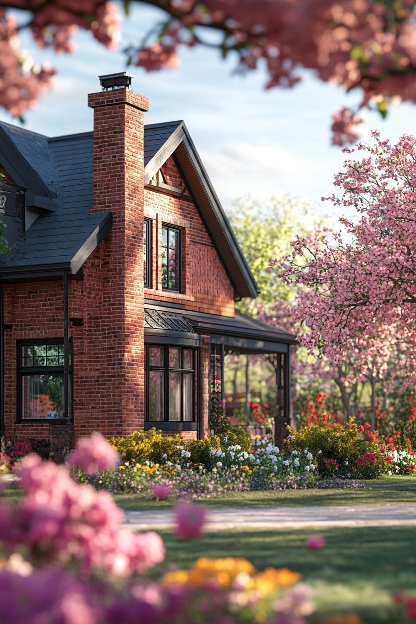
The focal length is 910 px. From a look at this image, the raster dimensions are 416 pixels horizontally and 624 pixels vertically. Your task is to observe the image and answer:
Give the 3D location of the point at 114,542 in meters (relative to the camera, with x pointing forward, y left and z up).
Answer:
(5.86, 0.60, -1.49)

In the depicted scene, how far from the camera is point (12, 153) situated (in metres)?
20.9

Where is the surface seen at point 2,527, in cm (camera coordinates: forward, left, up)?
(574, 130, -136)

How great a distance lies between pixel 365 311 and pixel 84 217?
6555 millimetres

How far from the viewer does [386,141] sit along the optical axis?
20703 millimetres

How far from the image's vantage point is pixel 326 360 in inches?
1544

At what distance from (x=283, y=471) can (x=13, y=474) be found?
5092 millimetres

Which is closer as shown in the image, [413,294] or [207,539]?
[207,539]

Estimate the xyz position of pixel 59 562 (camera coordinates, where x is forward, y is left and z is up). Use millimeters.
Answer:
(5996, 979, -1650)

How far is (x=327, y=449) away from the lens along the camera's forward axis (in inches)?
752

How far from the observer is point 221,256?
24.8 metres

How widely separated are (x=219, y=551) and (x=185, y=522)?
2.19m

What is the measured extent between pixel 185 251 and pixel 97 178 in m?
3.94

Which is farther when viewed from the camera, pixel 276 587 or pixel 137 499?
pixel 137 499

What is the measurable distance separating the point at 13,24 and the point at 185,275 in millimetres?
15909

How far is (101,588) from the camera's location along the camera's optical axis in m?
5.53

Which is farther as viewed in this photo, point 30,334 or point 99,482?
point 30,334

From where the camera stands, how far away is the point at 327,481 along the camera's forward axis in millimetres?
17344

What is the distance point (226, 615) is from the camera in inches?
220

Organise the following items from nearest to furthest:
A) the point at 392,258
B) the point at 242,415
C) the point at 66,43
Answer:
the point at 66,43
the point at 392,258
the point at 242,415

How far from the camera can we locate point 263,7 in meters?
5.75

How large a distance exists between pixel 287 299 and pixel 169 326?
22.6 metres

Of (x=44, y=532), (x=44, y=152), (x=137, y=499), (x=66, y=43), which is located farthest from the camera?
(x=44, y=152)
